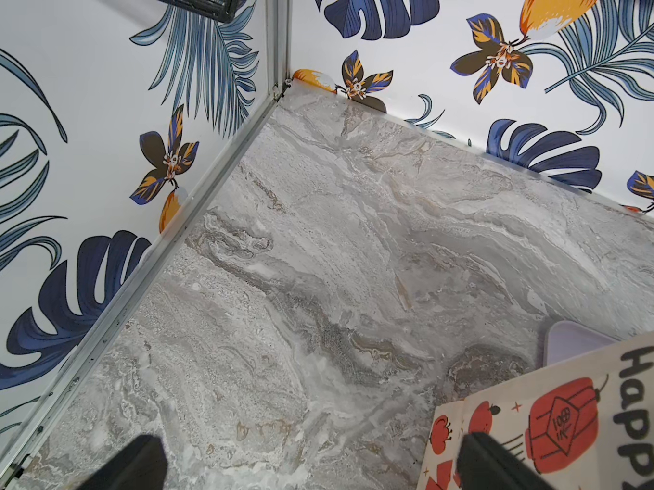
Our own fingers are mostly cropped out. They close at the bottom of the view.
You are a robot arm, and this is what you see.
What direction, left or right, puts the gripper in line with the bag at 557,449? My answer: right.
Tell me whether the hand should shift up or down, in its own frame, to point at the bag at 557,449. It's down in the gripper's frame.
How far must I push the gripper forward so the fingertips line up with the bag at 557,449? About 0.054 metres.
